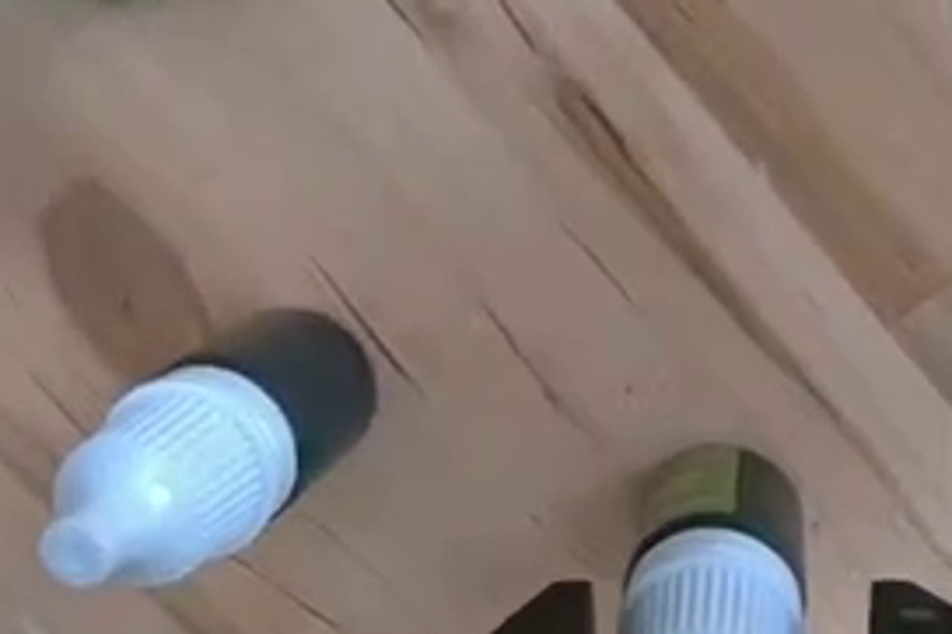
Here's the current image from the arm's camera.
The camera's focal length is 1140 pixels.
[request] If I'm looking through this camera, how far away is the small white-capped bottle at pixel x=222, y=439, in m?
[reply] roughly 0.103 m
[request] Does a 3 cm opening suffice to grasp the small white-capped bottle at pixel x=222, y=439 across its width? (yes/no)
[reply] yes
